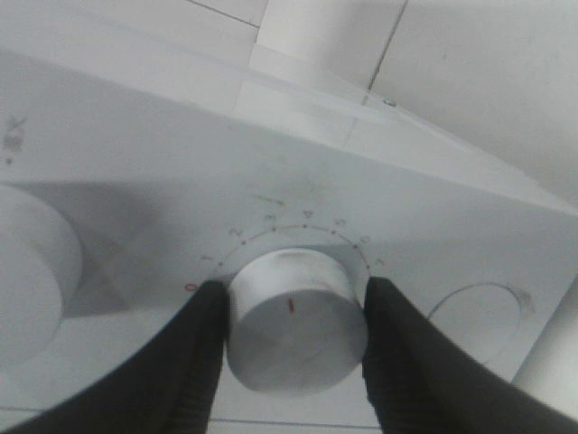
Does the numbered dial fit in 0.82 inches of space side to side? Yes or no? no
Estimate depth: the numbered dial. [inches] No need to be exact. 4
